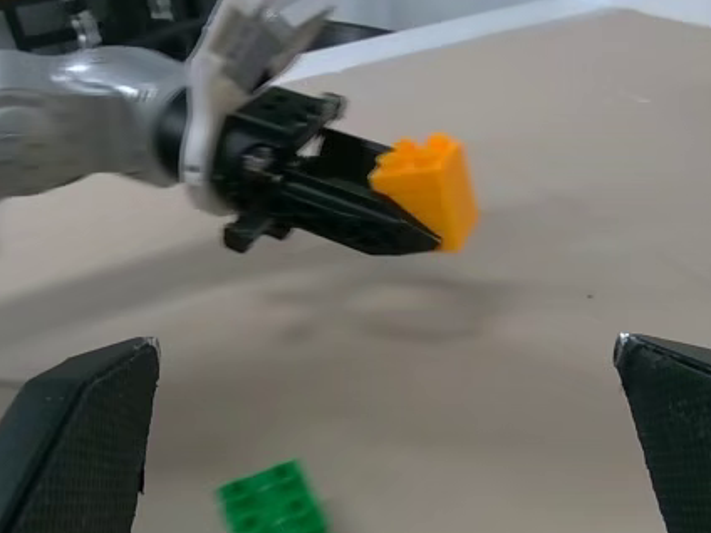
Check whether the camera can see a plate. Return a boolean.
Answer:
false
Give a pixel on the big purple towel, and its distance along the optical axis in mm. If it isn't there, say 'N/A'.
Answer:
N/A
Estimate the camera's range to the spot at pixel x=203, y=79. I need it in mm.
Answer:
roughly 270 mm
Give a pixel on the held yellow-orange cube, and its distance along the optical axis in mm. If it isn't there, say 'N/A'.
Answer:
x=425, y=190, 264 mm
